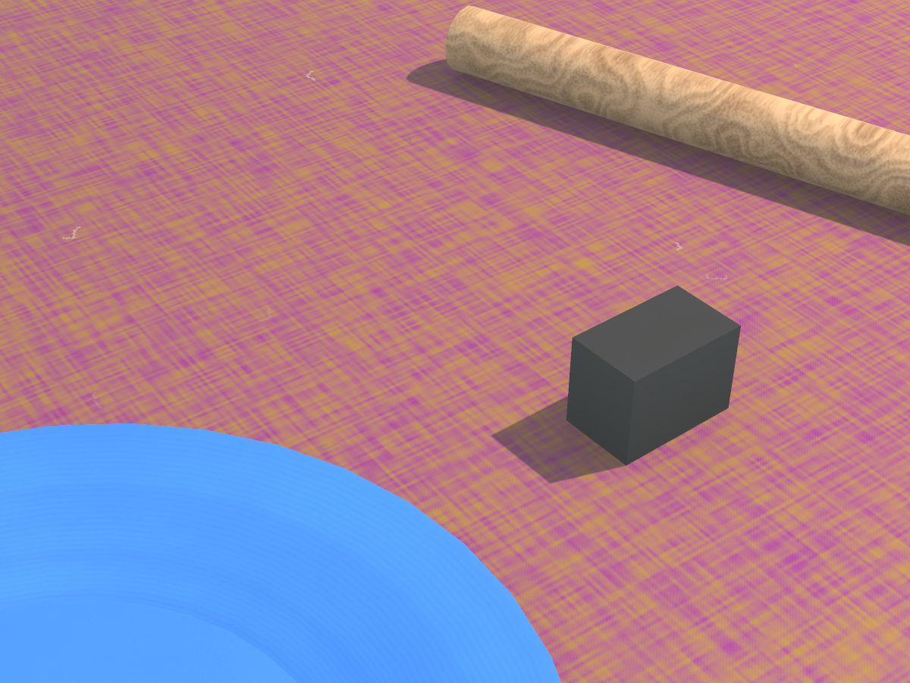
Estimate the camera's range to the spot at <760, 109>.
The distance between the lens and the spot at <760, 109> is 53 cm.

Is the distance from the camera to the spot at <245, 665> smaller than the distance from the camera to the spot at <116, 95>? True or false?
true

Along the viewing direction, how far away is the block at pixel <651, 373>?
The camera sees the block at pixel <651, 373> at a depth of 40 cm.

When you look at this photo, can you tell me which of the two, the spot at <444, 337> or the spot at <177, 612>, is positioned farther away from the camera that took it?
Of the spot at <444, 337> and the spot at <177, 612>, the camera is farther from the spot at <444, 337>.

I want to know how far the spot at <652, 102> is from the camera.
The spot at <652, 102> appears at a camera distance of 55 cm.

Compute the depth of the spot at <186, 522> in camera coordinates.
From the lens, the spot at <186, 522> is about 38 cm away.

